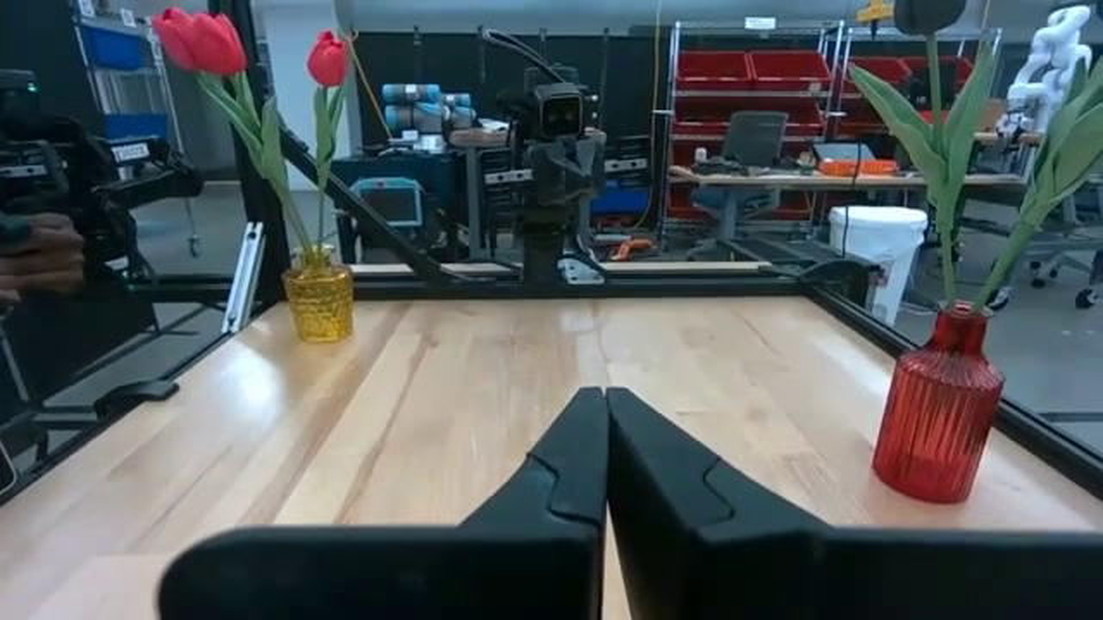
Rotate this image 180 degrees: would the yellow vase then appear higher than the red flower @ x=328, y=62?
yes
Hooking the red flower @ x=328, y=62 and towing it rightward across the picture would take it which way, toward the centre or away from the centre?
toward the centre
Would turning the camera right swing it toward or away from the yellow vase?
away from
